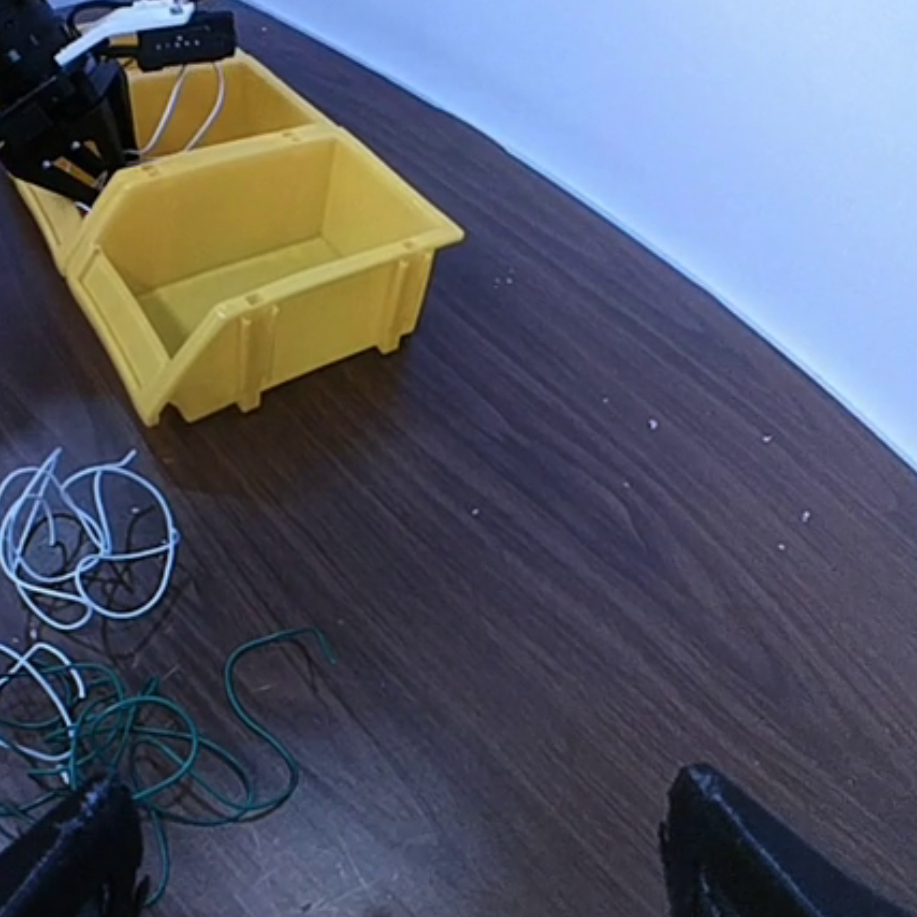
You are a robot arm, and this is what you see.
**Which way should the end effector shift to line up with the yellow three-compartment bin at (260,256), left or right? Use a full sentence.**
In this image, the yellow three-compartment bin at (260,256) sits on the gripper's left.

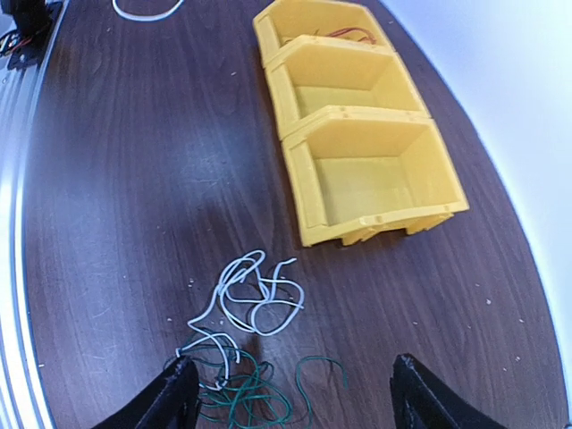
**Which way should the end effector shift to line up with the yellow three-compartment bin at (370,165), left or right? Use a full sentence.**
In this image, the yellow three-compartment bin at (370,165) sits on the gripper's right.

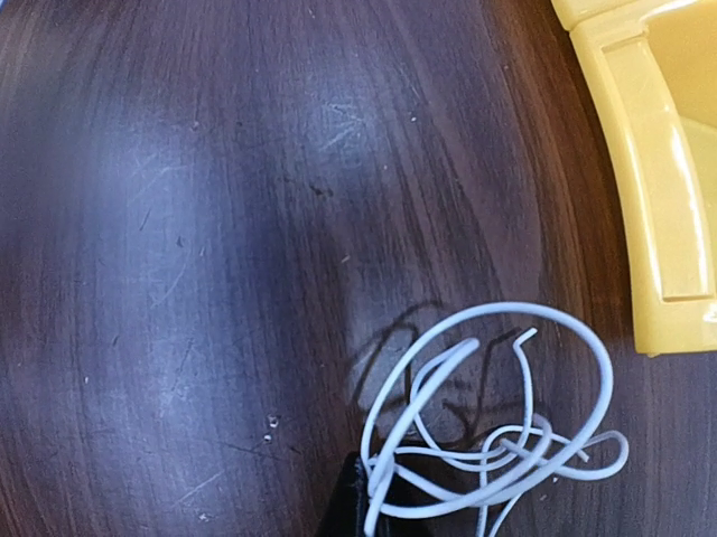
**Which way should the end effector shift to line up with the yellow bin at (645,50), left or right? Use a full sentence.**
In this image, the yellow bin at (645,50) sits on the gripper's right.

